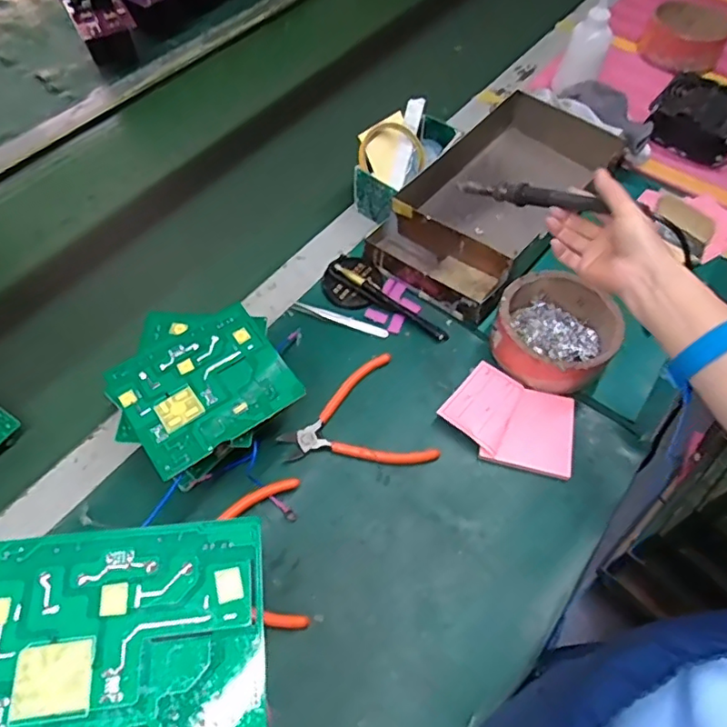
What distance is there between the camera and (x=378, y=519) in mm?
505

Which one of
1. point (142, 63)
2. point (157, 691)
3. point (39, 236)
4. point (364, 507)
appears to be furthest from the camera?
point (142, 63)

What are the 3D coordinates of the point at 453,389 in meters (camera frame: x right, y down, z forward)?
(0.094, 0.027, 0.580)

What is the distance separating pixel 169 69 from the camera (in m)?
0.864

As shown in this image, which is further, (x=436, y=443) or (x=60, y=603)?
(x=436, y=443)

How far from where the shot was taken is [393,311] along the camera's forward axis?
0.622 m

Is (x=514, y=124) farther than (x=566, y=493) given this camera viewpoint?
Yes

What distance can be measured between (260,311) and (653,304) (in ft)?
1.285

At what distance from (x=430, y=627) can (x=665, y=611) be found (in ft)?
2.570

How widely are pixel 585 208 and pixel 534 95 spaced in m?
0.304

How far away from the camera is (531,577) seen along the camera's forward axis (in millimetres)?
481

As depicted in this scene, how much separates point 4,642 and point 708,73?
3.447ft

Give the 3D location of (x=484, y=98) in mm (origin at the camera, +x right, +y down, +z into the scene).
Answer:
(179, -391, 827)

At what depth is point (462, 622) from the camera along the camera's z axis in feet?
1.512

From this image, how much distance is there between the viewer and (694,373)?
42.7 centimetres

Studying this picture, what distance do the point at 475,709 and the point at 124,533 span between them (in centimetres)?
31.0

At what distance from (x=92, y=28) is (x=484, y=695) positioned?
99.6 centimetres

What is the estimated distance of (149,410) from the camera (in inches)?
17.98

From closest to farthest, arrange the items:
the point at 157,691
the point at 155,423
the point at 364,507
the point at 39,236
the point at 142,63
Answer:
the point at 157,691
the point at 155,423
the point at 364,507
the point at 39,236
the point at 142,63

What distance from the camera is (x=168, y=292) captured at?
724 mm

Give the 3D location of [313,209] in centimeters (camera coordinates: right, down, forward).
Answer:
(-6.7, -20.8, 75.6)

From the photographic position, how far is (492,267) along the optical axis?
0.599 m
